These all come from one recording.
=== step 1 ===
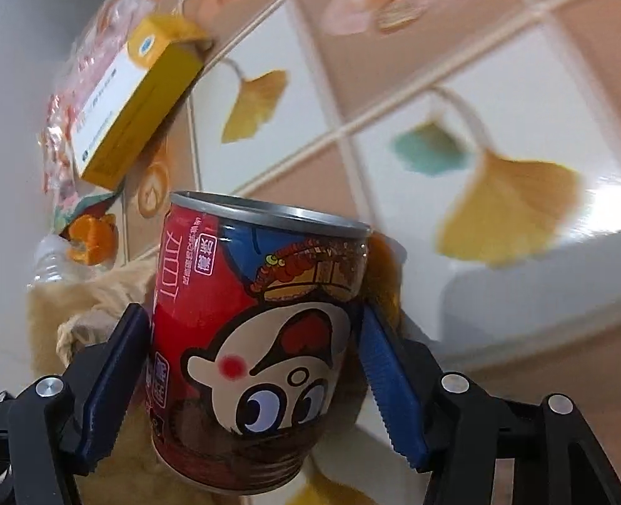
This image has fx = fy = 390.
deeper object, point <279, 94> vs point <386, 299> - Point <279, 94>.
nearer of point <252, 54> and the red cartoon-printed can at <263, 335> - The red cartoon-printed can at <263, 335>.
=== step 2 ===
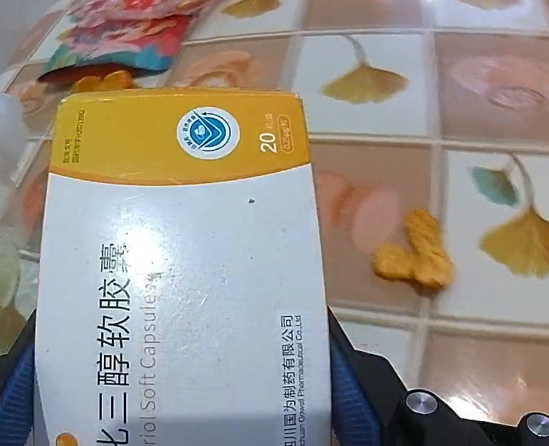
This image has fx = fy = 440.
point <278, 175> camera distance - 11.9 cm.
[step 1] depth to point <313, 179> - 14.6 cm.
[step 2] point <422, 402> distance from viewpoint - 8.4 cm.
